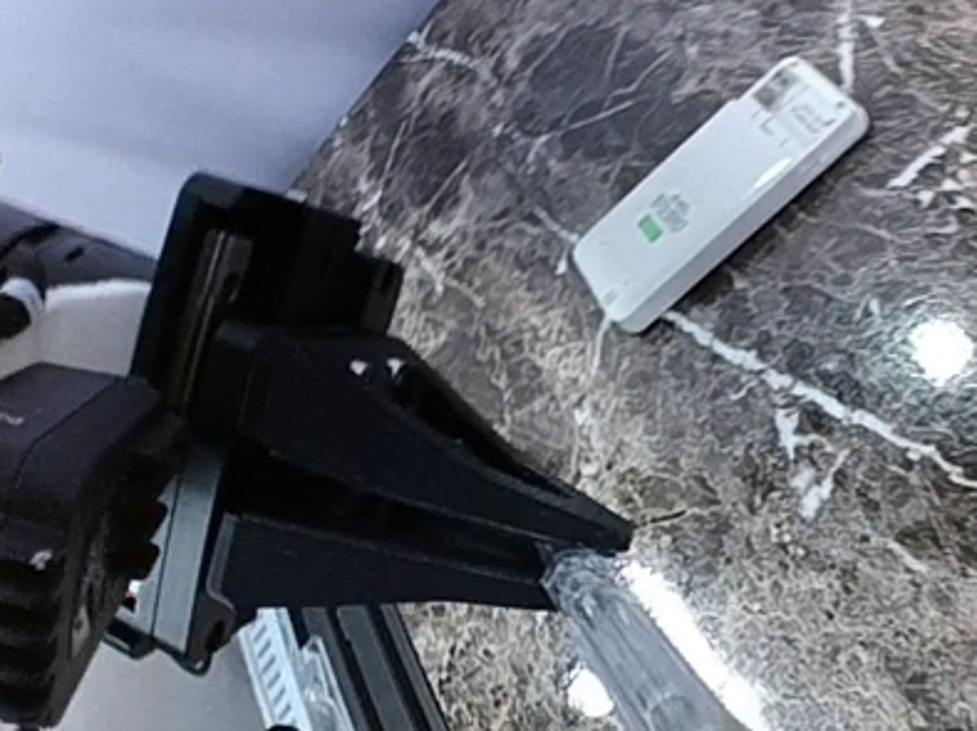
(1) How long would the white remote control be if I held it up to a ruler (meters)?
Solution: 0.136 m
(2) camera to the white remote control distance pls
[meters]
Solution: 0.343 m
